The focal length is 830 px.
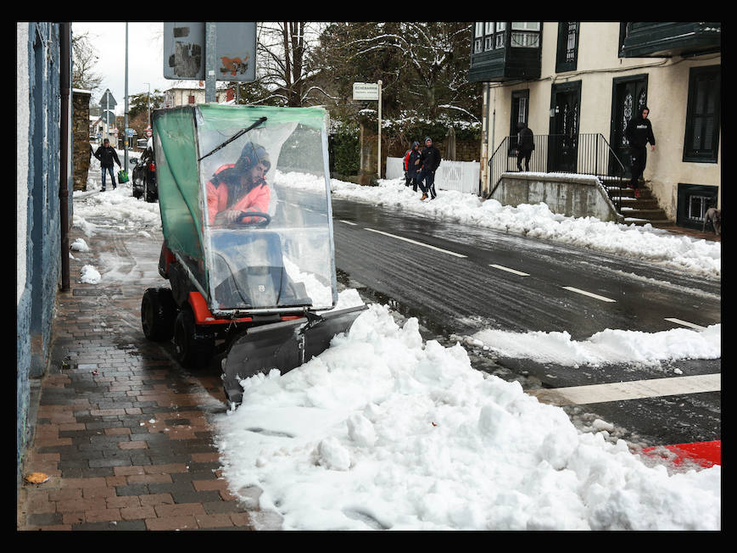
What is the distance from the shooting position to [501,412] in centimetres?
507

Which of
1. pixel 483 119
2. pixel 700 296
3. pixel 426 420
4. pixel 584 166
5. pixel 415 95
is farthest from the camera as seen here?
pixel 415 95

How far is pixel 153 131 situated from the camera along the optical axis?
26.0 ft

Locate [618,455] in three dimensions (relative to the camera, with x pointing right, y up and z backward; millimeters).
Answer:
(1431, -1026, -4773)

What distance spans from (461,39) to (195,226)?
98.1 ft

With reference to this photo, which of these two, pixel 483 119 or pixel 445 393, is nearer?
pixel 445 393

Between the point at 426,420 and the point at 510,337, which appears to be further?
the point at 510,337

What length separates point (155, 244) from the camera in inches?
598

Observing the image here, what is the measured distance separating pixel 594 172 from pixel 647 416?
17.9 m

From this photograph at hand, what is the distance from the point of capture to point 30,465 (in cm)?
497

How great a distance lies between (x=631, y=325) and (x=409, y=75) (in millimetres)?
27661

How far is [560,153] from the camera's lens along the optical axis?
83.1 ft

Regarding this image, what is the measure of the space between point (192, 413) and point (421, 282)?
6326mm

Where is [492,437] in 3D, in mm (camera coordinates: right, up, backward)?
(738, -958, -4972)

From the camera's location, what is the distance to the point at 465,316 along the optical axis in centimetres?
966

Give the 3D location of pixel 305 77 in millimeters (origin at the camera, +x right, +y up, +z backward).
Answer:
(-3004, 9519, -39939)

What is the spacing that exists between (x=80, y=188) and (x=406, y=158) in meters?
11.4

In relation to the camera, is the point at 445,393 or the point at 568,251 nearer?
the point at 445,393

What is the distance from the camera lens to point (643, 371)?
7.51 metres

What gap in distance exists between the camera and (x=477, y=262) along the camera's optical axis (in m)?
14.0

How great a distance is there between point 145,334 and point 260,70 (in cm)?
3343

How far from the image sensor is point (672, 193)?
2025 cm

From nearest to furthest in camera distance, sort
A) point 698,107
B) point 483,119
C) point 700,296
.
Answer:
point 700,296 < point 698,107 < point 483,119
